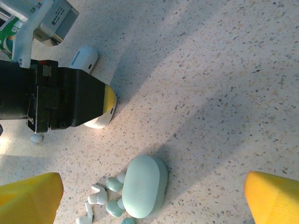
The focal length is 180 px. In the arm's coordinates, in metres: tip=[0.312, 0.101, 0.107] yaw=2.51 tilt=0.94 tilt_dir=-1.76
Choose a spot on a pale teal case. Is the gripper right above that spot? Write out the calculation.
Pale teal case: at (142, 186)
Where the gripper would land: (205, 181)
Error right in the picture ≈ -0.053 m
Error up in the picture ≈ -0.004 m
Picture right, in the arm's axes = (cos(yaw), sin(yaw)) = (cos(2.51), sin(2.51)) = (-0.807, 0.590)
Picture up, in the arm's axes = (-sin(yaw), cos(yaw)) = (-0.590, -0.807)
Move = error right · picture right + error up · picture up = -0.053 · (-0.807, 0.590) + (-0.004) · (-0.590, -0.807) = (0.045, -0.028) m
New position = tip + move = (0.312, 0.101) + (0.045, -0.028) = (0.357, 0.073) m
Distance to move = √(0.045² + (-0.028)²) = 0.053 m
Lined up (within 0.02 m)? 0.053 ≥ 0.02, so no
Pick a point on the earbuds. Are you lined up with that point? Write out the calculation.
Earbuds: at (98, 195)
Where the gripper would land: (205, 181)
Error right in the picture ≈ -0.125 m
Error up in the picture ≈ -0.015 m
Picture right, in the arm's axes = (cos(yaw), sin(yaw)) = (cos(2.51), sin(2.51)) = (-0.807, 0.590)
Picture up, in the arm's axes = (-sin(yaw), cos(yaw)) = (-0.590, -0.807)
Move = error right · picture right + error up · picture up = -0.125 · (-0.807, 0.590) + (-0.015) · (-0.590, -0.807) = (0.110, -0.062) m
New position = tip + move = (0.312, 0.101) + (0.110, -0.062) = (0.422, 0.039) m
Distance to move = √(0.110² + (-0.062)²) = 0.126 m
Lined up (within 0.02 m)? 0.126 ≥ 0.02, so no
